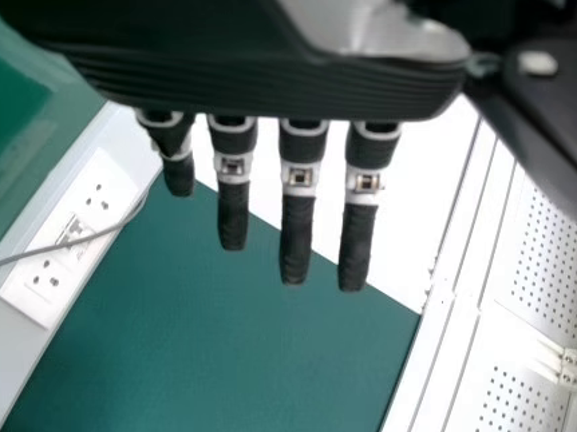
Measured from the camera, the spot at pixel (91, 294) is 504 millimeters away.
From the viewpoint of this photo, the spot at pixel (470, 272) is 683 millimeters away.
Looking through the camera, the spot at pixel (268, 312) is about 572 millimeters away.
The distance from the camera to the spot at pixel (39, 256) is 459 millimeters.
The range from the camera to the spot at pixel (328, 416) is 554 millimeters.
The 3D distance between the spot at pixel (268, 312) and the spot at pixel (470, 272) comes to 292 millimeters.
